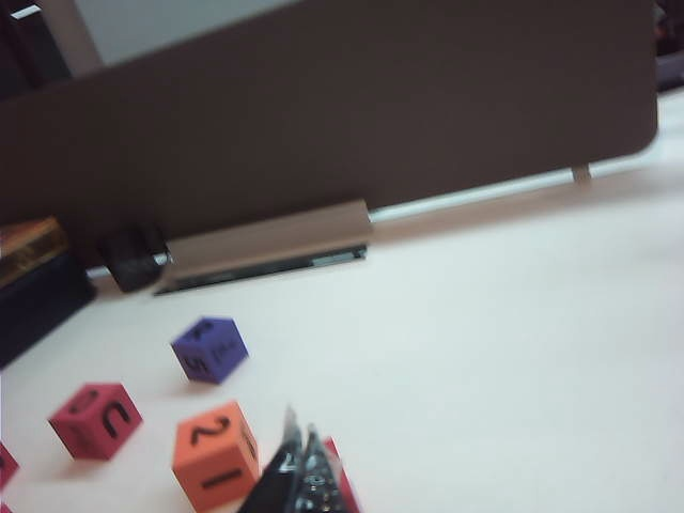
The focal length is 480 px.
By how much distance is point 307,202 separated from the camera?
80.8 centimetres

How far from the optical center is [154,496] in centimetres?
40.5

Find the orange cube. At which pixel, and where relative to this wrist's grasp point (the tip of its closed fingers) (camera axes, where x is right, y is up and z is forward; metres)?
(216,453), offset (-0.088, -0.109, 0.264)

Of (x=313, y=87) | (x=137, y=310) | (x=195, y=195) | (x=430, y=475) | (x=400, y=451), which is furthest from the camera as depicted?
(x=195, y=195)

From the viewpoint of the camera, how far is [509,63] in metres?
0.653

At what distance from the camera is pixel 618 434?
0.334m

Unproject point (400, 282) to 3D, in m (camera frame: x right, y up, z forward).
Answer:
(0.066, -0.035, 0.612)

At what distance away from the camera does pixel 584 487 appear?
1.008ft

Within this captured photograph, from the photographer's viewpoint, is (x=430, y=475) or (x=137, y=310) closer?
(x=430, y=475)

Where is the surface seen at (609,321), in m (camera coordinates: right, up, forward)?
(0.235, -0.059, 0.438)

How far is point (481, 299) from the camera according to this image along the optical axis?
526mm

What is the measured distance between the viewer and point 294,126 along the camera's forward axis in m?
0.742

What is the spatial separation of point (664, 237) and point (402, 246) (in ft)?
1.043

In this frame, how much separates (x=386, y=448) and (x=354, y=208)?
447mm

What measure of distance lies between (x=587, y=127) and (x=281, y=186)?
1.518 ft

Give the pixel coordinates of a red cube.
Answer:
[342,470]

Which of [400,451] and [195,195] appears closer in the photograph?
[400,451]

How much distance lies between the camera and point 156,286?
84.9cm

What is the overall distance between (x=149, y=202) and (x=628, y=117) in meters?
0.761
